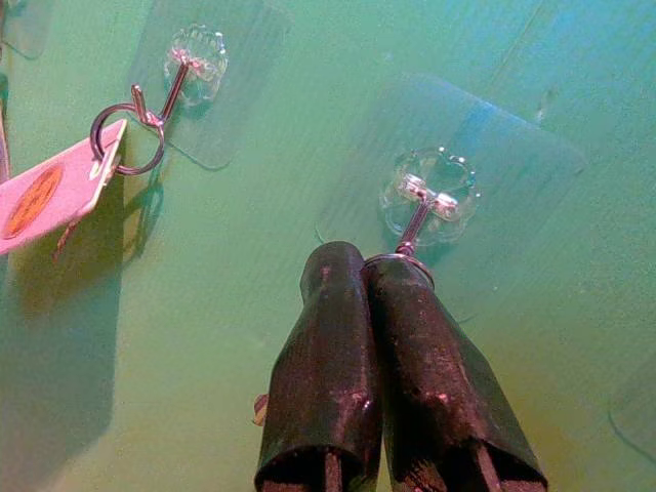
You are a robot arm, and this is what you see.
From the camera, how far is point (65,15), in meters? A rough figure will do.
0.17
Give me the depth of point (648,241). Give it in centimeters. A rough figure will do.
10
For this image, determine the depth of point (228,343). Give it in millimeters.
155
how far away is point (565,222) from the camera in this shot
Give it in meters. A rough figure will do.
0.11
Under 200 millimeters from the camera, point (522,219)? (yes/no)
Yes
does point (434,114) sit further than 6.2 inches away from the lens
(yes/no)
No
